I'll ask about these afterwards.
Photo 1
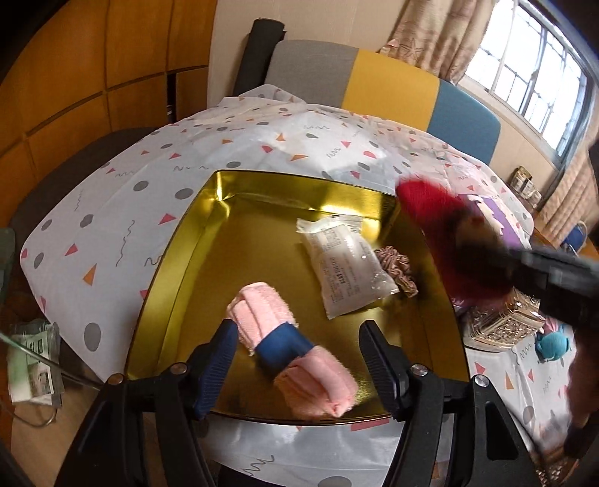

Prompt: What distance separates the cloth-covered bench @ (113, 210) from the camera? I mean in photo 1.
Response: 278 mm

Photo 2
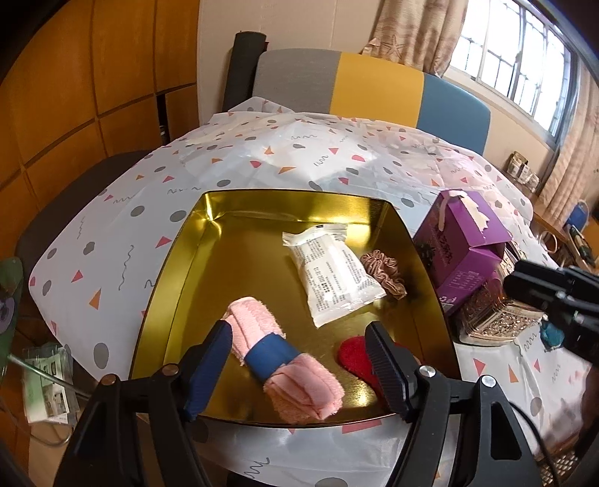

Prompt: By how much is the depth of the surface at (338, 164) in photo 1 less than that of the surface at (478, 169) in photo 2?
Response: 144 mm

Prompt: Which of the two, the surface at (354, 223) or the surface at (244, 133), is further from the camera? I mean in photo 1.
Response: The surface at (244, 133)

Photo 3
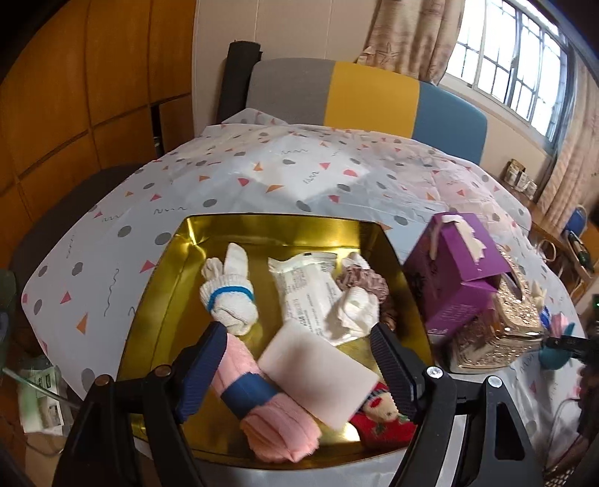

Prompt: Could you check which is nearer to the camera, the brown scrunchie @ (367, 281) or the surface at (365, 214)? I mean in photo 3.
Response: The brown scrunchie @ (367, 281)

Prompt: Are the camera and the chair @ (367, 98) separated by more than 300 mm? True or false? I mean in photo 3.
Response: True

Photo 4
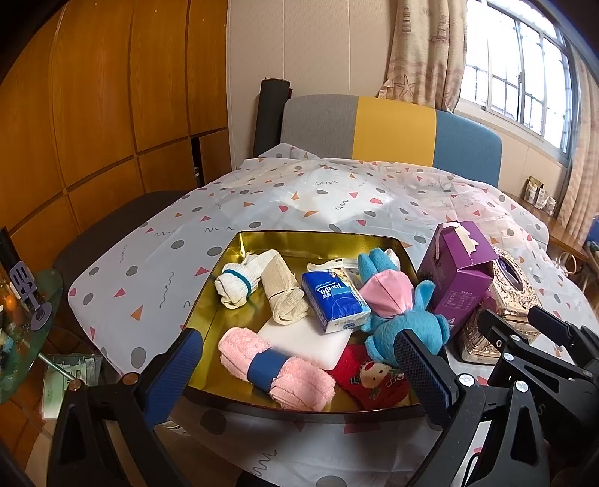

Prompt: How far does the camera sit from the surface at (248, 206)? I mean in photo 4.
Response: 549 mm

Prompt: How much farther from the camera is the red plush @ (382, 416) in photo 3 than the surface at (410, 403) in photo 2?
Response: 86 mm

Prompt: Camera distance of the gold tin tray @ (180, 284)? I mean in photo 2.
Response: 240 mm

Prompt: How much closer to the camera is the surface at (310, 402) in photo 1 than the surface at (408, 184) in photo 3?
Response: 465 mm

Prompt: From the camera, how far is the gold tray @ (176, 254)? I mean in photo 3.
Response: 268 mm

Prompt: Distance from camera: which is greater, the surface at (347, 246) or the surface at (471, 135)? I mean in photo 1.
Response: The surface at (471, 135)

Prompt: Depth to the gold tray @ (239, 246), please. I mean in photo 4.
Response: 388 mm

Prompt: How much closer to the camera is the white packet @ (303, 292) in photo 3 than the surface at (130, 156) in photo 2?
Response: 322 mm

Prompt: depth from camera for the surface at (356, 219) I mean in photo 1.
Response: 269 mm

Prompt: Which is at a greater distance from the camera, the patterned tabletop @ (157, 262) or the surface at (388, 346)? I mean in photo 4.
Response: The patterned tabletop @ (157, 262)

